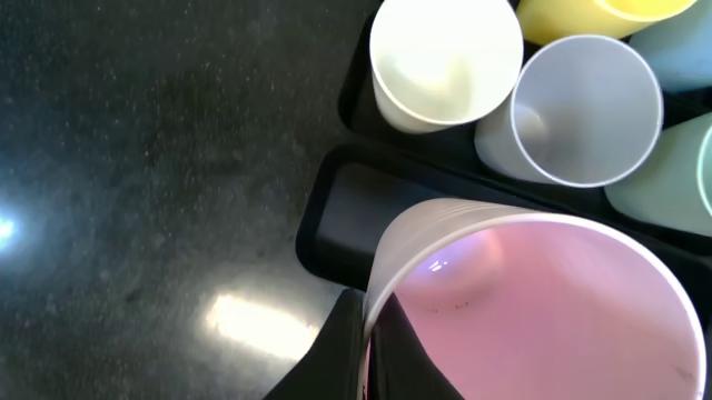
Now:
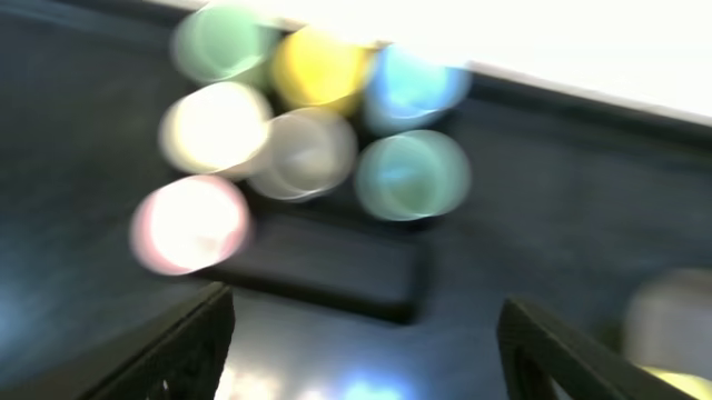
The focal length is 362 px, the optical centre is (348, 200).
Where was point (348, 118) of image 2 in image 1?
hidden
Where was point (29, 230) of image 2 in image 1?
[127, 176]
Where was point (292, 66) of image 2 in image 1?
out of view
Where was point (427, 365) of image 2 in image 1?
out of view
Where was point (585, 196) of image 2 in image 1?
out of view
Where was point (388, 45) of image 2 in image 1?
out of view
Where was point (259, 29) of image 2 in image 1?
out of view
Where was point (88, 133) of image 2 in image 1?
[206, 42]
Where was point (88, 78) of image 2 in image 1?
out of view
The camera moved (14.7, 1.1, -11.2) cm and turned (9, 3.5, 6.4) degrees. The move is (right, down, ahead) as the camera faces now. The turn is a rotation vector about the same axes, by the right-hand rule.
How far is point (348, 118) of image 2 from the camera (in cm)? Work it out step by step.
Match in image 1: hidden, so can't triangulate
Depth ≈ 35.2 cm
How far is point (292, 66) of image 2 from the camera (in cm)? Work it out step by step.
Match in image 1: out of view, so can't triangulate
Depth ≈ 31.5 cm
